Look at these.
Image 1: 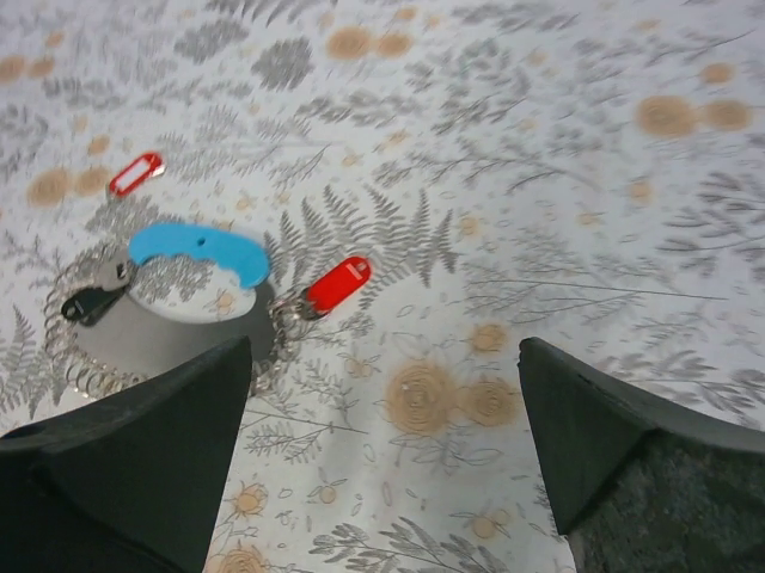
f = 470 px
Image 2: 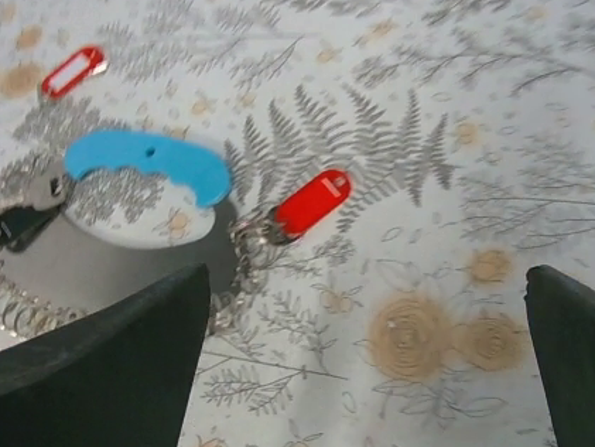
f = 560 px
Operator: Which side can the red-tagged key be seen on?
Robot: Left.
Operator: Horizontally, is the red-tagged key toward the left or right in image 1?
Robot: Left.
